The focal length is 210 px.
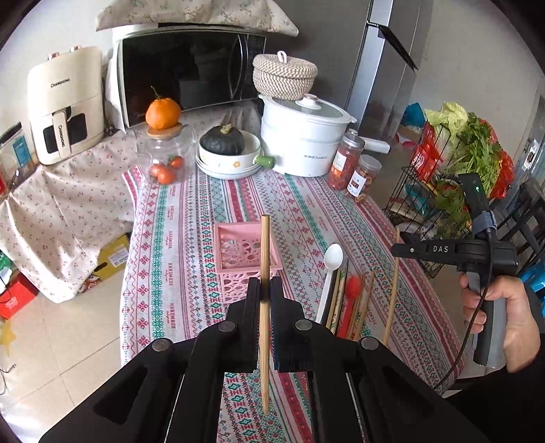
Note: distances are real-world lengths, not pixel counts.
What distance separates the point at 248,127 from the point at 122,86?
0.52 metres

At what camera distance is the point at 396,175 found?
5.333 ft

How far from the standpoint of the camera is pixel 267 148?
540mm

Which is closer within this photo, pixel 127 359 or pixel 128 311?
pixel 127 359

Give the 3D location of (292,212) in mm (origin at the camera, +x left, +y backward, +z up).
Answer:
(-43, -469, 20)

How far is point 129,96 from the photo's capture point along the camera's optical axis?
14.28 inches

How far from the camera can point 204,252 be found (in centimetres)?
35.9

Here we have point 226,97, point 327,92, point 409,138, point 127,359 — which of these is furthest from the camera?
point 409,138

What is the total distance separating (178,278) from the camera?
31.5cm

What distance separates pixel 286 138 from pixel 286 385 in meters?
0.49

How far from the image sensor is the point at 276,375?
9.28 inches

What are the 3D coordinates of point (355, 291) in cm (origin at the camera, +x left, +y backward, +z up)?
(-14.5, -33.6, -12.1)

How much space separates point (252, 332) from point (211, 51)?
0.66 metres

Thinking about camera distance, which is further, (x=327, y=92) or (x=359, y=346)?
(x=327, y=92)

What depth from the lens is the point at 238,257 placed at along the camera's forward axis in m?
0.32

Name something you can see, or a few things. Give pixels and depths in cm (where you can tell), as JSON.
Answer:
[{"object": "red plastic utensil", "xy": [352, 290], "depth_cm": 34.0}, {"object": "white plastic spoon", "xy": [330, 273], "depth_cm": 35.5}, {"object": "white lidded pot", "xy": [303, 141], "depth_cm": 47.2}, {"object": "white bowl", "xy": [225, 163], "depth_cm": 45.8}, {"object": "pink perforated plastic basket", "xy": [242, 259], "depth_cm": 32.3}, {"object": "pale wooden chopstick", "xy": [264, 290]}]

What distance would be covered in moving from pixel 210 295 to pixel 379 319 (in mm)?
290

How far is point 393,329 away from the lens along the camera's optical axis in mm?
295
